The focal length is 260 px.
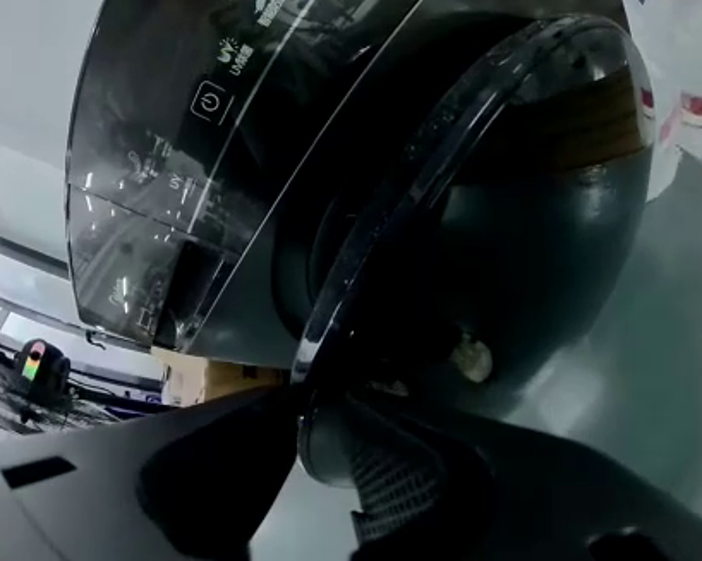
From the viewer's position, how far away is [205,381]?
0.97 m

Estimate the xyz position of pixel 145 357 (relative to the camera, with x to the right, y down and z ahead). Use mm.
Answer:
(-1925, 772, 1974)

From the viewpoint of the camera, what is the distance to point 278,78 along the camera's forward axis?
9.9 centimetres

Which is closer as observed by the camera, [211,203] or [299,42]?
[299,42]

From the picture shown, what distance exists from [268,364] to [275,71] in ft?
1.09

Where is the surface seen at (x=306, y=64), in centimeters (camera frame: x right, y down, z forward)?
(-1.8, -10.1, 9.7)

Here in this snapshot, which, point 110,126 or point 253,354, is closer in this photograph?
point 110,126

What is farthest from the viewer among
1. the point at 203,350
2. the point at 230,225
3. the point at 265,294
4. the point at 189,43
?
the point at 203,350

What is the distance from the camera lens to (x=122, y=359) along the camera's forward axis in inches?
74.85

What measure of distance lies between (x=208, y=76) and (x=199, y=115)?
20 millimetres

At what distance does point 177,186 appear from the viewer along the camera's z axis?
125 mm

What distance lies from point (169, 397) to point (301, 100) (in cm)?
178.1

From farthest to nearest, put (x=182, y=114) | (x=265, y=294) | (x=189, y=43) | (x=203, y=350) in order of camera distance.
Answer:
(x=203, y=350) → (x=265, y=294) → (x=182, y=114) → (x=189, y=43)

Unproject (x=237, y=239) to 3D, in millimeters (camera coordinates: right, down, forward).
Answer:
(-78, -28, 166)

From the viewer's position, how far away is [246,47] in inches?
3.31

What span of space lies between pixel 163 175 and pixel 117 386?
3.32 metres

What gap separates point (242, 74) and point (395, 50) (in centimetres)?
7.6

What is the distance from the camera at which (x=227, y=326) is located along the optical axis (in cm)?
24.5

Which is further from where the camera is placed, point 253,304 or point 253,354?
point 253,354

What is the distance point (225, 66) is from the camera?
0.288 ft

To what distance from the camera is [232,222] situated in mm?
154

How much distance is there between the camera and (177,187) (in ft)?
0.41
